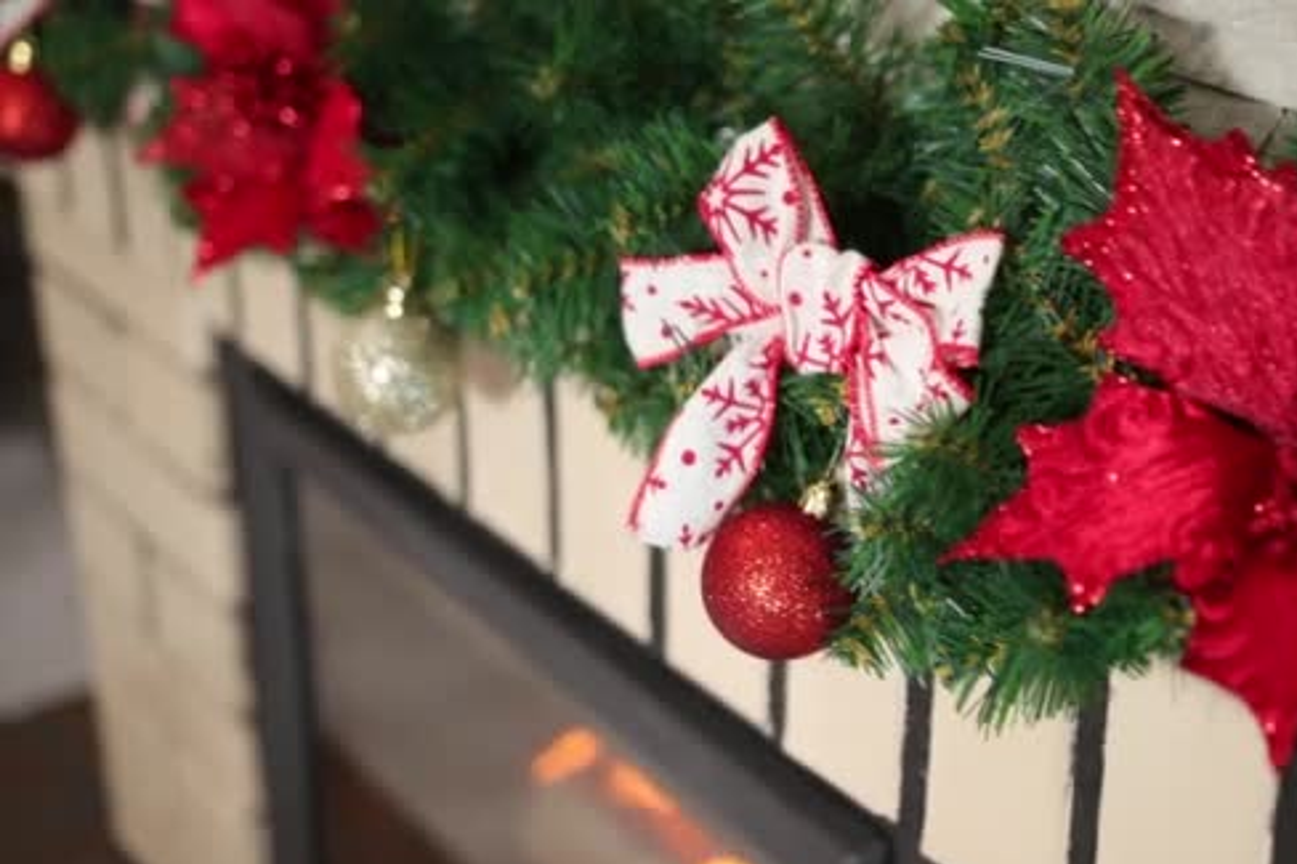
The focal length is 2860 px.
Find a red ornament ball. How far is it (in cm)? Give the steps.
Pixel: (774, 583)
Opposite edges: (748, 511), (801, 655)
Apparent size = sqrt((801 - 748)^2 + (655 - 511)^2) = 153 px
Actual size ≈ 6.1 cm
Distance from the camera = focal length * actual size / apparent size = 2860 * 6.1 / 153 = 114.0 cm
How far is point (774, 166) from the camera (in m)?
1.156
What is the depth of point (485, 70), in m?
1.422
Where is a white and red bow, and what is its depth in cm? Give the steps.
Pixel: (793, 328)
Opposite edges: (633, 503), (990, 232)
Apparent size = sqrt((990 - 633)^2 + (503 - 232)^2) = 448 px
Actual size ≈ 18.3 cm
Distance from the camera = focal length * actual size / apparent size = 2860 * 18.3 / 448 = 116.8 cm
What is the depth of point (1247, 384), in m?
1.028
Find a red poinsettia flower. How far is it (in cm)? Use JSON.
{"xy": [1285, 432], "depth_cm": 102.2}
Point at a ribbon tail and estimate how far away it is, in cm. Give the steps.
Pixel: (710, 447)
Opposite edges: (657, 543), (774, 336)
Apparent size = sqrt((774 - 657)^2 + (543 - 336)^2) = 238 px
Actual size ≈ 9.9 cm
Distance from the camera = focal length * actual size / apparent size = 2860 * 9.9 / 238 = 119.0 cm
